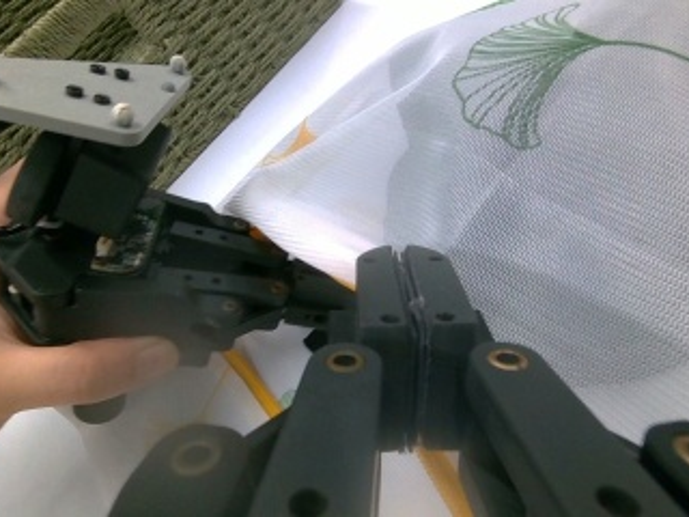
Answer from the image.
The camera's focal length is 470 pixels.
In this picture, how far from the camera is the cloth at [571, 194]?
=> 0.17 m
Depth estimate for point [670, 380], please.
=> 0.15 m
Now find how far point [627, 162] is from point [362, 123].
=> 0.10 m
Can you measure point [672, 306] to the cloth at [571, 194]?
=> 0.05 m
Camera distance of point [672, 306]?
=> 0.16 m
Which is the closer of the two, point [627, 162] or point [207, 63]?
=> Point [627, 162]
